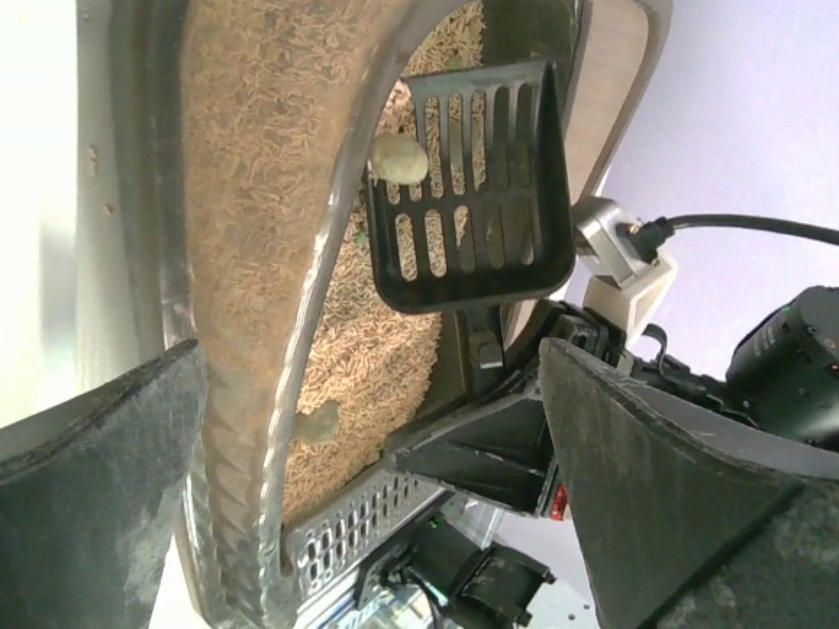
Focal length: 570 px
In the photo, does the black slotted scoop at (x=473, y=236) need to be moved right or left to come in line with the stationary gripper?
Left
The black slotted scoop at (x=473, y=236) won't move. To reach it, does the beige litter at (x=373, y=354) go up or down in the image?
Up
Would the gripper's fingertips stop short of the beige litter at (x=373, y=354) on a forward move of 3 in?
Yep
